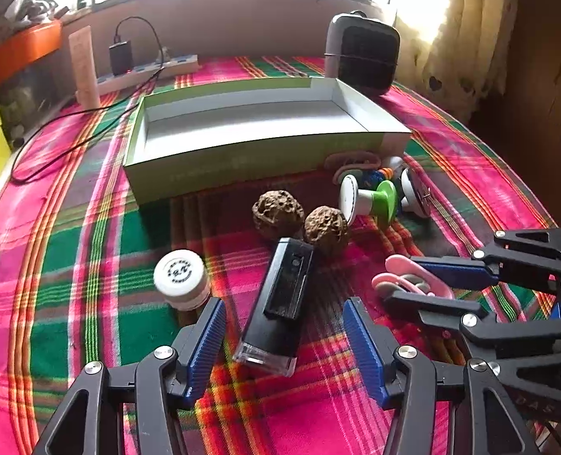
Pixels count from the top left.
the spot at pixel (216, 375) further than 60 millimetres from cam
Yes
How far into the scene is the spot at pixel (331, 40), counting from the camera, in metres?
I'd say 0.293 metres.
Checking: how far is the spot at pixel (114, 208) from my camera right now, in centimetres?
Its depth is about 16.2 centimetres.
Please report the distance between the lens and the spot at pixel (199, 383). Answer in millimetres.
Approximately 71 millimetres.
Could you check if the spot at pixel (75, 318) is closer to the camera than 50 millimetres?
No
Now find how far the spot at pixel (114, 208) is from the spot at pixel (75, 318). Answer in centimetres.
The distance is about 8.8 centimetres.
